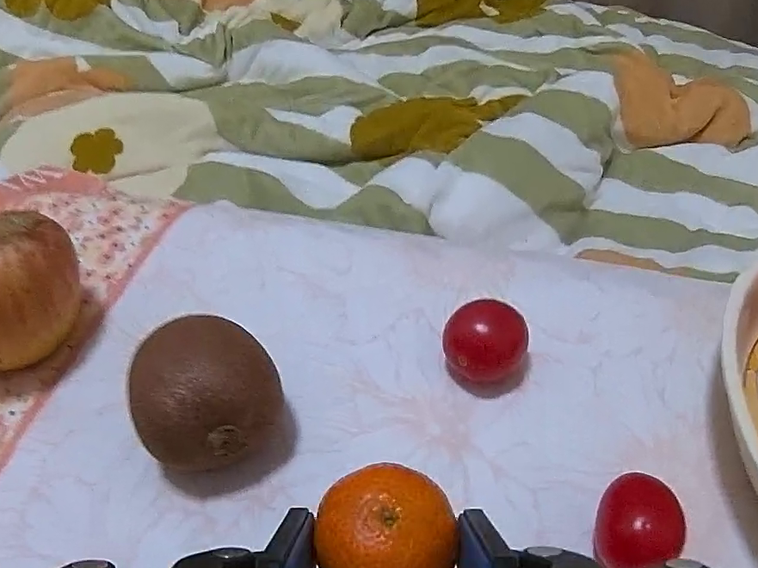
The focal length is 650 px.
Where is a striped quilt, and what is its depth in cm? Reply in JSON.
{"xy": [370, 89], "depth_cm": 73.4}
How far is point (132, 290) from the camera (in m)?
0.279
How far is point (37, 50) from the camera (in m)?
0.821
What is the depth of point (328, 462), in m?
0.221
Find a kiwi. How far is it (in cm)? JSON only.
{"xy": [202, 384], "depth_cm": 19.8}
